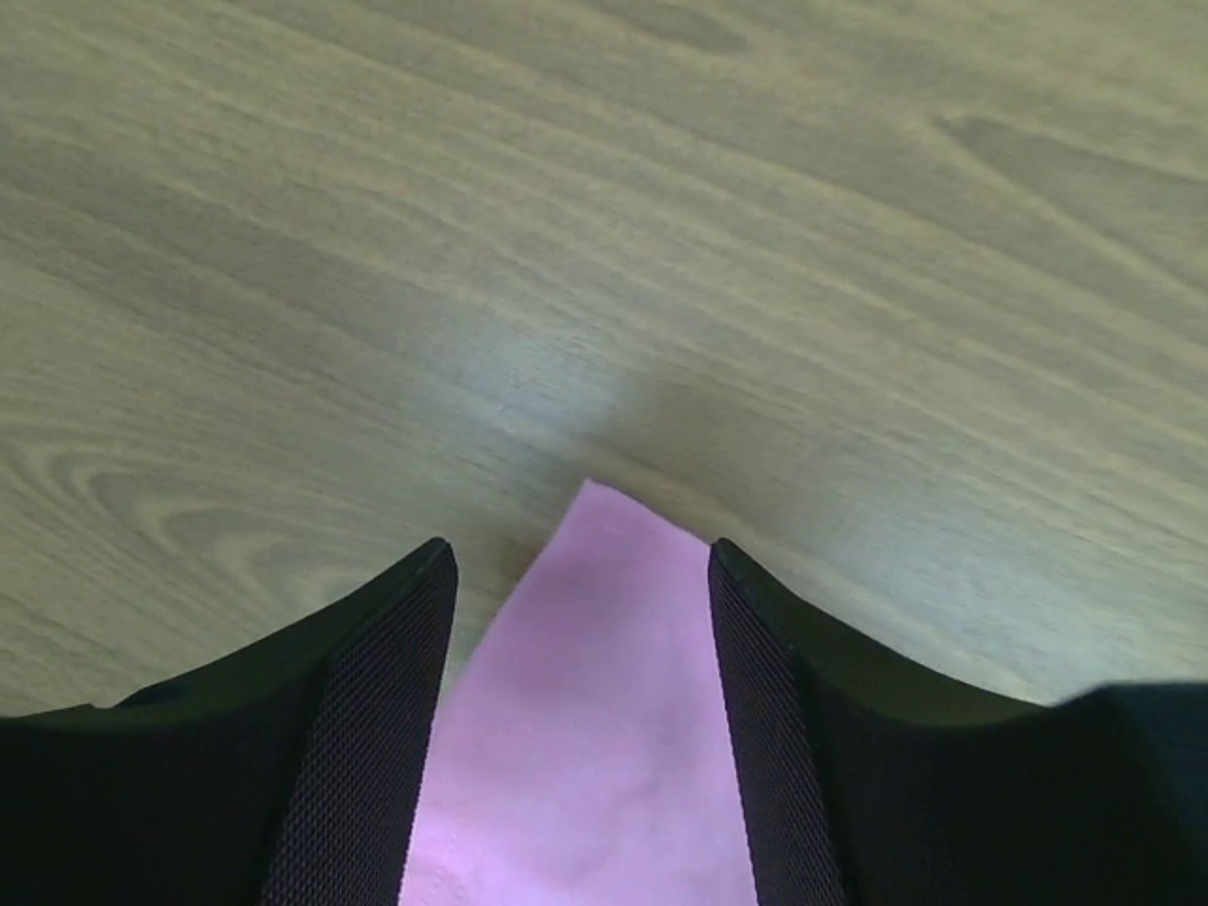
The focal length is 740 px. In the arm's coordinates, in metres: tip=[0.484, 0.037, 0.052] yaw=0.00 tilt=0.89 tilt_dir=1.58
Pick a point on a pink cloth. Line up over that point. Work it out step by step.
Pink cloth: pixel (580, 788)
Going straight down, the gripper lands at: (585, 540)
Error right in the picture ≈ -0.001 m
Error up in the picture ≈ -0.062 m
Picture right, in the arm's axes = (cos(yaw), sin(yaw)) = (cos(0.00), sin(0.00)) = (1.000, 0.000)
Picture up, in the arm's axes = (-sin(yaw), cos(yaw)) = (0.000, 1.000)
Move = error right * picture right + error up * picture up = -0.001 * (1.000, 0.000) + (-0.062) * (0.000, 1.000) = (-0.001, -0.062) m
Goal = tip + move = (0.484, 0.037) + (-0.001, -0.062) = (0.483, -0.025) m
Distance to move = sqrt((-0.001)^2 + (-0.062)^2) = 0.062 m
Already lined up (within 0.02 m)? 0.062 >= 0.02, so no
